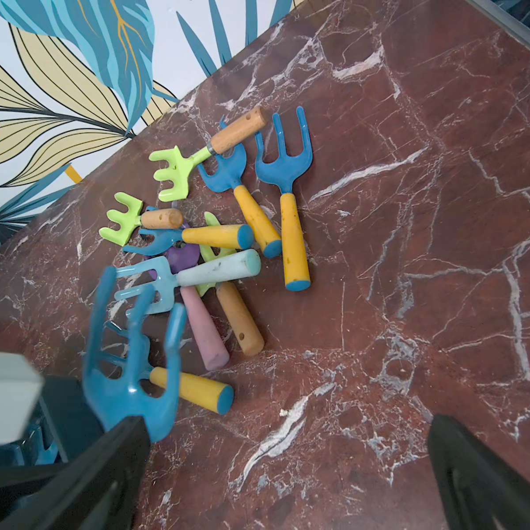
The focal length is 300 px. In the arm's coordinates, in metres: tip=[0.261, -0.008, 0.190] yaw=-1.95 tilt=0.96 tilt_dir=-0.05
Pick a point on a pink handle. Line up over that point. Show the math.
Pink handle: at (212, 348)
Where the gripper would land: (378, 417)
Gap right in the picture: about -0.154 m
Gap up in the picture: about 0.056 m
Picture right, in the arm's axes = (cos(yaw), sin(yaw)) = (cos(-1.95), sin(-1.95)) = (-0.370, -0.929)
Picture up, in the arm's axes = (-sin(yaw), cos(yaw)) = (0.929, -0.370)
Move = gap right * picture right + gap up * picture up = -0.154 * (-0.370, -0.929) + 0.056 * (0.929, -0.370) = (0.109, 0.122) m
New position = tip + move = (0.261, -0.008) + (0.109, 0.122) = (0.370, 0.114) m
Length of the move = sqrt(0.109^2 + 0.122^2) = 0.164 m
Lined up to begin with (within 0.02 m)? 0.164 >= 0.02, so no
